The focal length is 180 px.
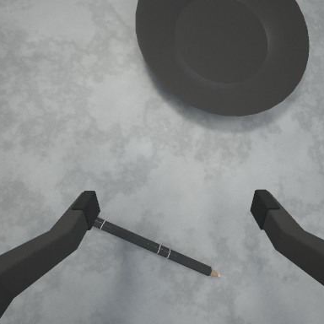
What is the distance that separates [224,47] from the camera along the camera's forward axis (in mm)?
179

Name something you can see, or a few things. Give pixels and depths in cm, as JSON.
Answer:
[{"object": "pencil", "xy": [154, 247], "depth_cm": 14.8}, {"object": "plate", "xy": [225, 51], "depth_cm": 17.9}]

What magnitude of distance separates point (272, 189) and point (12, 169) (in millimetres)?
236

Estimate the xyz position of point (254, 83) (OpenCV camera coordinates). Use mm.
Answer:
(93, -78, 172)

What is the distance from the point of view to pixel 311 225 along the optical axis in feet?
0.546

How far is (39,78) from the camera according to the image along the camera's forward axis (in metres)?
0.167

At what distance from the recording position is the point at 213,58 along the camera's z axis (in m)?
0.177

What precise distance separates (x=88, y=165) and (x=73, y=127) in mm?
37

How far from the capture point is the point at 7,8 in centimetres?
17.3

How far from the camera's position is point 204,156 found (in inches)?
6.61

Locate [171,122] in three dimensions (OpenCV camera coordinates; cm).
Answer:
(1.0, -3.8, 17.0)

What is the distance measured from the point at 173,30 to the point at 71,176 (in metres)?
0.172

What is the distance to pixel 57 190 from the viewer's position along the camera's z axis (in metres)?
0.156

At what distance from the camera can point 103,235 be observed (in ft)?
0.505

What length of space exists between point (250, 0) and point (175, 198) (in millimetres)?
226
